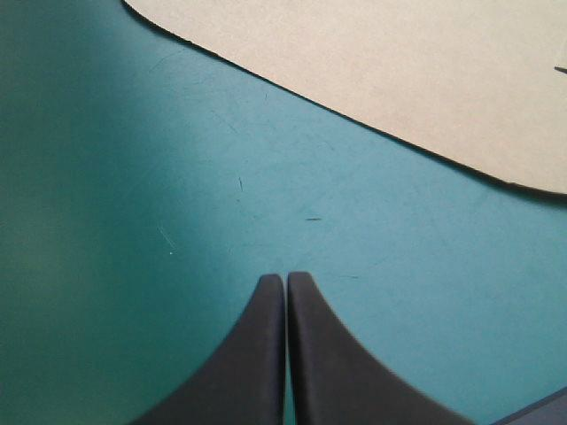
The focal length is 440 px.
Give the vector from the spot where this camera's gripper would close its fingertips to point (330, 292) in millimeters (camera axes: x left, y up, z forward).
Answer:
(-27, -26, 128)

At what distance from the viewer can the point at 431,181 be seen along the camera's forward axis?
281 millimetres

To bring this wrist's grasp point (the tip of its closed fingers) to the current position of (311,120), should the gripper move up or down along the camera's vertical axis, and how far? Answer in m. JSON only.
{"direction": "up", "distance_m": 0.080}

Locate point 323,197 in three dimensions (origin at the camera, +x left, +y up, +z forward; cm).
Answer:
(-2.8, -0.5, 27.6)

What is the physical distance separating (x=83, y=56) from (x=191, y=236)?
0.174 meters

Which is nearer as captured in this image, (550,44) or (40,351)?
(40,351)

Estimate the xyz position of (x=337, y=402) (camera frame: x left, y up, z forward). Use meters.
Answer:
(-0.008, -0.030, 0.063)

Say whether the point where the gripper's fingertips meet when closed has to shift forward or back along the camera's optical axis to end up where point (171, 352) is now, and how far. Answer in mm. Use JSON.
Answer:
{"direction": "forward", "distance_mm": 114}

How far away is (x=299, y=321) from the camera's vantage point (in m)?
0.090

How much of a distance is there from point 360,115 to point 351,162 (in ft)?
0.129

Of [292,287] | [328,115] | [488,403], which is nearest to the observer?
[292,287]

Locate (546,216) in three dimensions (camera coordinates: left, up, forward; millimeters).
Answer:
(-161, -16, 268)

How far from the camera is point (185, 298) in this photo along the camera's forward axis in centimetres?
24.8

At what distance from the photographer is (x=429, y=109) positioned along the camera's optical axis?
0.307m

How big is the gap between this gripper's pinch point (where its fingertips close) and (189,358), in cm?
13.6

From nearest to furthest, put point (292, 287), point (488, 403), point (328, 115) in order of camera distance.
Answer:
point (292, 287) → point (488, 403) → point (328, 115)

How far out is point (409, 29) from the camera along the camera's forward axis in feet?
1.125

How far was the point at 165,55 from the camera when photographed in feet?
1.095

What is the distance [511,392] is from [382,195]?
0.124m

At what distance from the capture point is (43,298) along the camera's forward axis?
24.8 centimetres

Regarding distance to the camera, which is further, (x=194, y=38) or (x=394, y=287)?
(x=194, y=38)

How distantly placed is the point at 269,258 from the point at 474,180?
140 millimetres

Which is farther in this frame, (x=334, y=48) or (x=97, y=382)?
(x=334, y=48)

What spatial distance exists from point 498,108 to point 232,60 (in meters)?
0.193

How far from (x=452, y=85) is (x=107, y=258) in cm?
25.9

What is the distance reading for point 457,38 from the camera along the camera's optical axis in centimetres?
33.7

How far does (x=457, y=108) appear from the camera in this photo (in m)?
0.307
